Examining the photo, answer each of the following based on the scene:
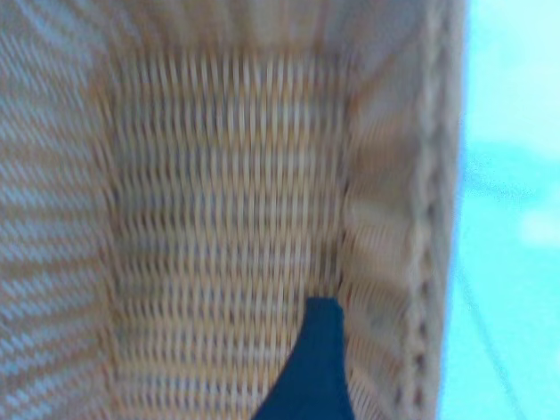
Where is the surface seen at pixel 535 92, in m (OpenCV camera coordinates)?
(0.120, -0.055, 0.258)

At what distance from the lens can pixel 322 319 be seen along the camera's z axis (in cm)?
11.2

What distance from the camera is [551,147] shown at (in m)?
0.258

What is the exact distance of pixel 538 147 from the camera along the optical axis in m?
0.259

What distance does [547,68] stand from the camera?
0.257 meters

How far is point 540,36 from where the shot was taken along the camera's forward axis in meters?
0.256

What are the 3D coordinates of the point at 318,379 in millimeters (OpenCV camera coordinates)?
(6, 29, 92)

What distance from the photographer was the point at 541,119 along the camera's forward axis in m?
0.258

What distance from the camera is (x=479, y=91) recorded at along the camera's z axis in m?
0.261

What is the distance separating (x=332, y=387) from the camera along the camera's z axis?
0.294 ft

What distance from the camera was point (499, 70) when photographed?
0.259 meters
